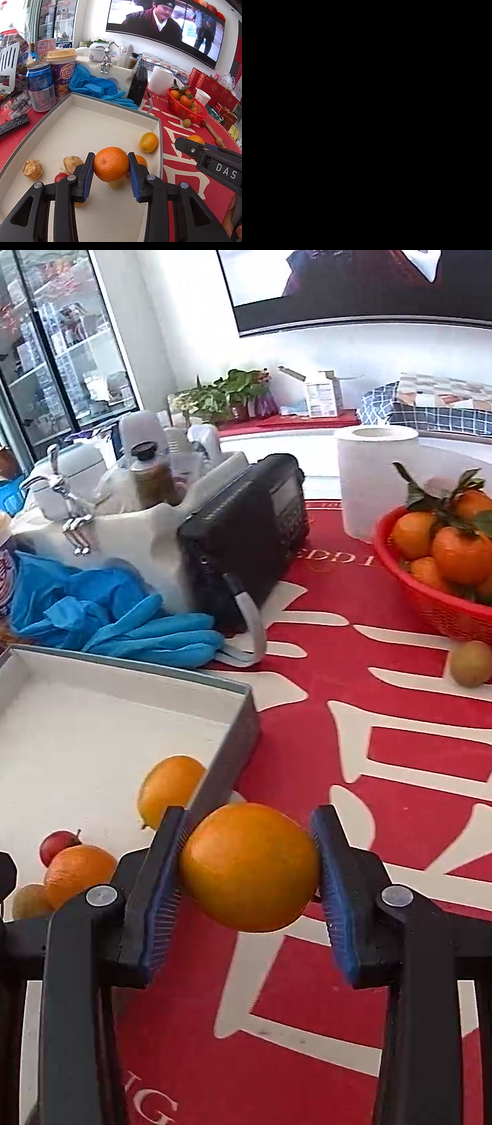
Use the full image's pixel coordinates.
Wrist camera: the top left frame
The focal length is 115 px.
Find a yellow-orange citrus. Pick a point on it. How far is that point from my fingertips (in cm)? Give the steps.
Where the fingertips would meet: at (110, 157), depth ~ 13.1 cm
Yellow-orange citrus: at (148, 142), depth ~ 18.4 cm
Forward = object depth - fingertip depth = 18.4 - 13.1 = 5.3 cm
Right of the fingertips ~ 6.4 cm
Down from the fingertips ~ -1.0 cm
Distance = sqrt(forward**2 + right**2 + down**2) = sqrt(5.3**2 + 6.4**2 + (-1.0)**2) = 8.4 cm
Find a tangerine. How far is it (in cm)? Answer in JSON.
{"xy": [111, 164], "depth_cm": 9.6}
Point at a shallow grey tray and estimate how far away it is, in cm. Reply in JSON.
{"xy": [113, 110], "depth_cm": 24.6}
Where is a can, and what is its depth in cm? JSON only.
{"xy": [41, 87], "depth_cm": 19.7}
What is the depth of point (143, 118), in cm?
23.7
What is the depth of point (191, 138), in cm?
12.9
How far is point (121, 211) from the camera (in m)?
0.124
